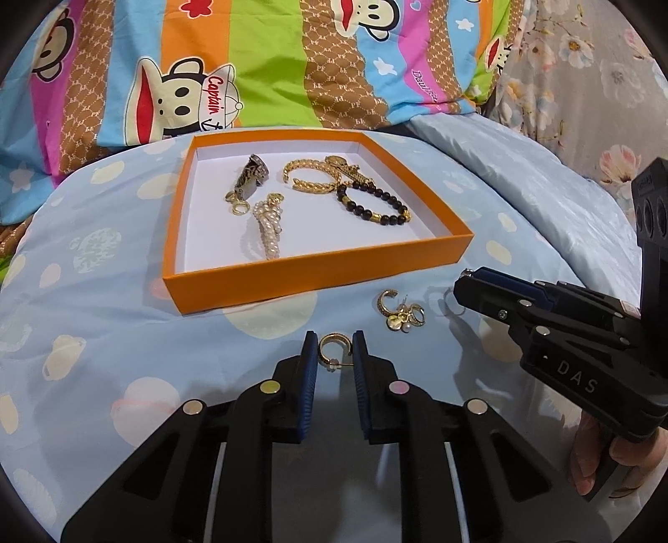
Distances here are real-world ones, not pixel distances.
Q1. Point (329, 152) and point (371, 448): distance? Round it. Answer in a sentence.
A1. My estimate is 0.30 metres.

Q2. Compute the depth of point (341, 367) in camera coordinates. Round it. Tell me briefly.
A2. Approximately 0.13 metres.

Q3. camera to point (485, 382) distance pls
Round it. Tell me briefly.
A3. Approximately 0.13 metres.

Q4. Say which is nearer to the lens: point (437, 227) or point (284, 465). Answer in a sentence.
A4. Point (284, 465) is nearer.

